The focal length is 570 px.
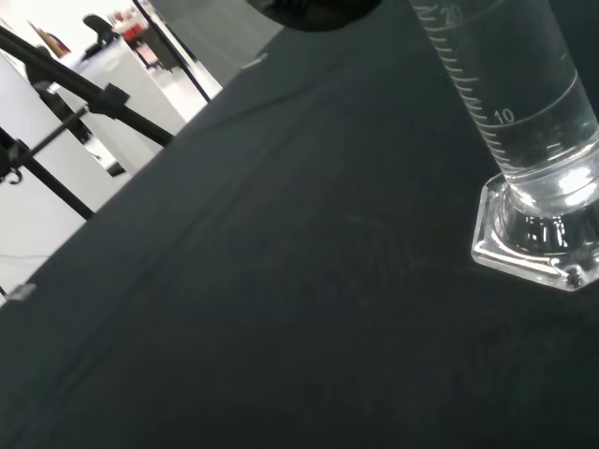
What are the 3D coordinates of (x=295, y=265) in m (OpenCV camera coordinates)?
(-0.004, 0.021, 0.302)

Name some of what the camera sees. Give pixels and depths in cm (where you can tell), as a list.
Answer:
- cloth (281, 309): 27.8 cm
- cylinder (524, 122)

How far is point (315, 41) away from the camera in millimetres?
666

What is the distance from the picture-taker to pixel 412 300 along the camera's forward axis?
0.230m

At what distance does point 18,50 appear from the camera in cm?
65.8

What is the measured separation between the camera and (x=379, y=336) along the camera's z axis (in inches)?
8.86

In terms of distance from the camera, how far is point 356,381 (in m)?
0.214

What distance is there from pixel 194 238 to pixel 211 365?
0.494 ft

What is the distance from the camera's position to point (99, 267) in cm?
47.4

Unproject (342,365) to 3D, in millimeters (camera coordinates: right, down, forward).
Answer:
(16, 55, 224)

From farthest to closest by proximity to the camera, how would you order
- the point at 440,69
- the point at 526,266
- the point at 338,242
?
the point at 440,69, the point at 338,242, the point at 526,266

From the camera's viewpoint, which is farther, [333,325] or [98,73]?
[98,73]

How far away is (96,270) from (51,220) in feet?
6.184

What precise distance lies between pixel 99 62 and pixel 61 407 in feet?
8.174

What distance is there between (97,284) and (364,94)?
25.3cm

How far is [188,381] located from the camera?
0.902ft

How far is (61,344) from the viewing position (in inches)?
15.42

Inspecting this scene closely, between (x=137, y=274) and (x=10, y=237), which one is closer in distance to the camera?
(x=137, y=274)
